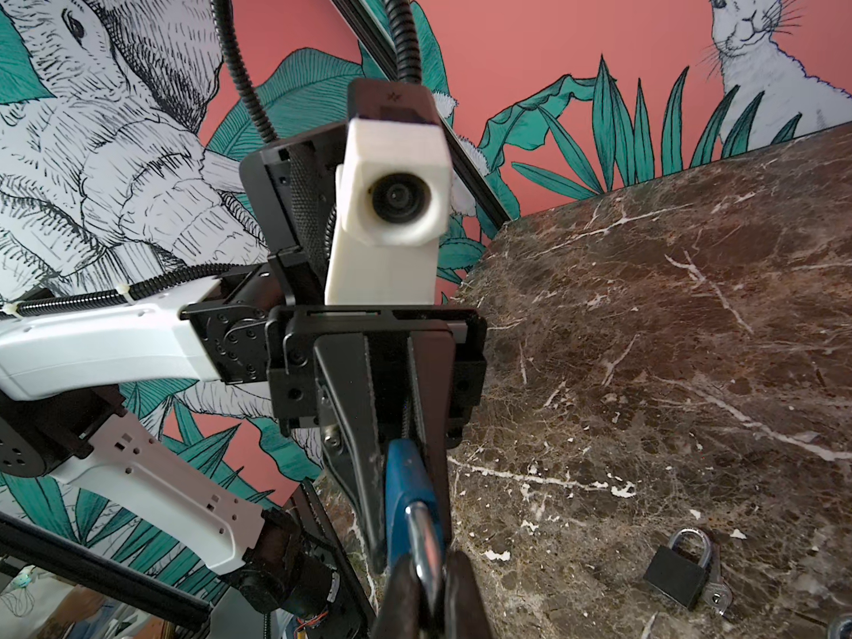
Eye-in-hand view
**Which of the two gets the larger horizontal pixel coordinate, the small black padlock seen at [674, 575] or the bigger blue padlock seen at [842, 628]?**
the bigger blue padlock

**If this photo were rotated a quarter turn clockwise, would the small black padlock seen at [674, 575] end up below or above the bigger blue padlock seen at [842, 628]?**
above

